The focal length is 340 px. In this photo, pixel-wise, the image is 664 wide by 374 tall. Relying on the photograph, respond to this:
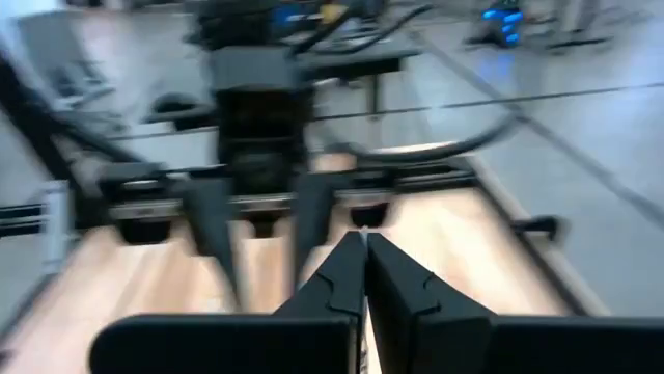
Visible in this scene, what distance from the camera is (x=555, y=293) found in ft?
1.455

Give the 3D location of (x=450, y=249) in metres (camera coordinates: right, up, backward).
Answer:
(0.184, -0.095, -0.521)

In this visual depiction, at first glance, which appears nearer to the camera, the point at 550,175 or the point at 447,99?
the point at 550,175

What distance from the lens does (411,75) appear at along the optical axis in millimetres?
3765

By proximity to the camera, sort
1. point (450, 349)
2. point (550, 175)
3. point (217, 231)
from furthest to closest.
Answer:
point (550, 175)
point (217, 231)
point (450, 349)

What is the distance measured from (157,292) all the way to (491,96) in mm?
3343

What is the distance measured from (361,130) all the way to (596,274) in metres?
1.720

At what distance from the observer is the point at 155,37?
4652 millimetres

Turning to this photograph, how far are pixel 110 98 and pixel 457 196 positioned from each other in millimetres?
3811

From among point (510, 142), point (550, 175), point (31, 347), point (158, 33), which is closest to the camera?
point (31, 347)

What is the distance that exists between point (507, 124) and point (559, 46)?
231.9cm

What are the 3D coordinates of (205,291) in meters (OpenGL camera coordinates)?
(-0.183, -0.149, -0.488)

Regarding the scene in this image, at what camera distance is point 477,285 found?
1.529ft

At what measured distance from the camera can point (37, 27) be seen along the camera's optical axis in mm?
2336

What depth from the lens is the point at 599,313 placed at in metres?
0.404

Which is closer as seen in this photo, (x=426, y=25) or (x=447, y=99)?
(x=447, y=99)

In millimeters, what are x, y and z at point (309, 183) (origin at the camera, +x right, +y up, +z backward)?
(-13, 3, -196)

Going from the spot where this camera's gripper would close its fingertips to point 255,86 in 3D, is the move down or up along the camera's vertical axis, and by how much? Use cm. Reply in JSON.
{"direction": "up", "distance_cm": 7.3}

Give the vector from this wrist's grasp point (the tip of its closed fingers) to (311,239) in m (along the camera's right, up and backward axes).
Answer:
(-0.021, -0.009, -0.071)

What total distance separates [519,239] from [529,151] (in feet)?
7.103

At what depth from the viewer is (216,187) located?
187mm

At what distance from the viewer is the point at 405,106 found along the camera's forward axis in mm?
3085

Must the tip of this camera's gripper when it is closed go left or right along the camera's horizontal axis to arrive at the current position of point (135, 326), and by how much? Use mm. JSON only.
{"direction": "left", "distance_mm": 31}

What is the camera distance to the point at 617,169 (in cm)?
211.2

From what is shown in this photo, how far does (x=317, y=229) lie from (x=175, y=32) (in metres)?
5.570

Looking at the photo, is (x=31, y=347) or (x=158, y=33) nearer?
(x=31, y=347)

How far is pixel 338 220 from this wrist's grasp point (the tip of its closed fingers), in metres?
0.109
